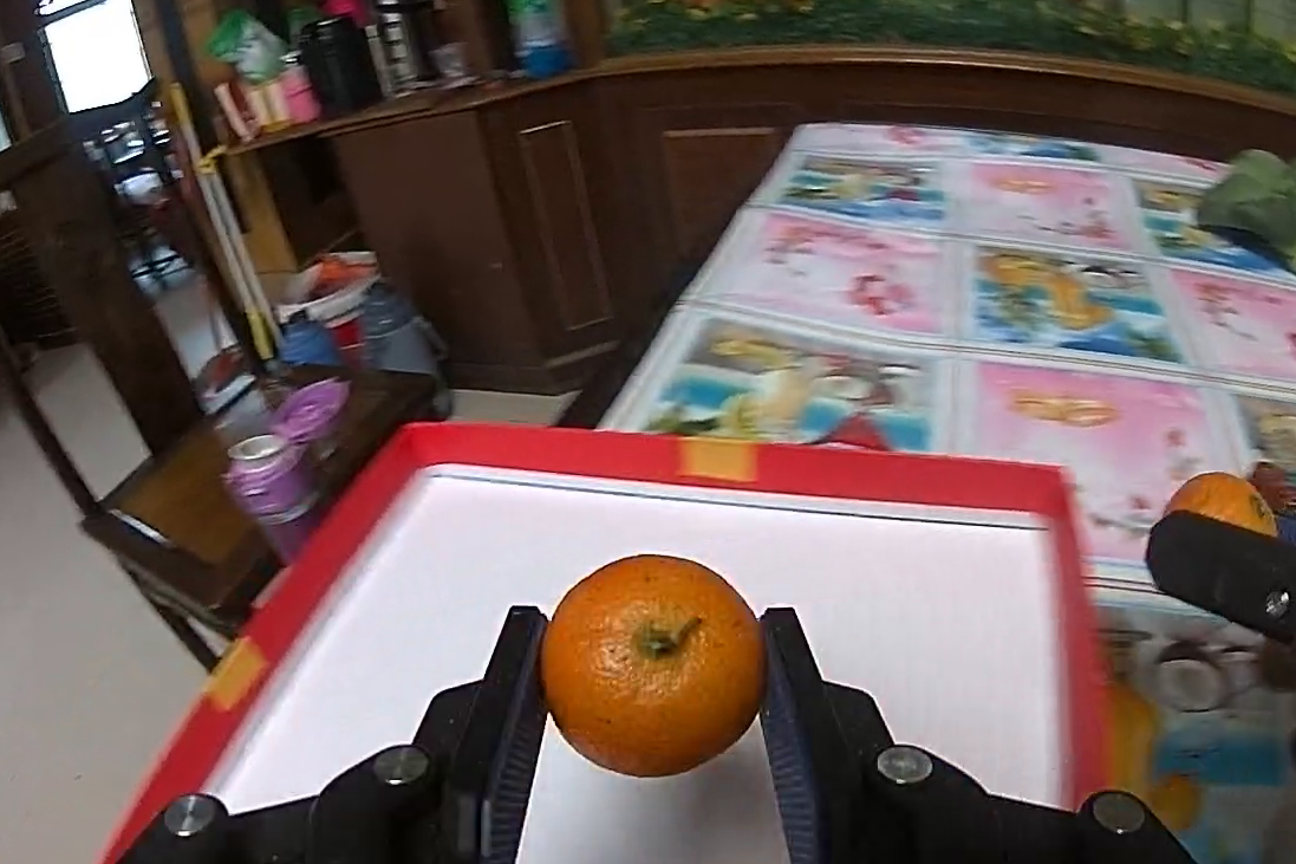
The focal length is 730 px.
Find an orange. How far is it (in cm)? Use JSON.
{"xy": [650, 649], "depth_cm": 10.3}
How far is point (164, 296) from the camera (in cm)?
308.4
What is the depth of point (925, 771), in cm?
7.6
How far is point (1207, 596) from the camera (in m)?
0.117
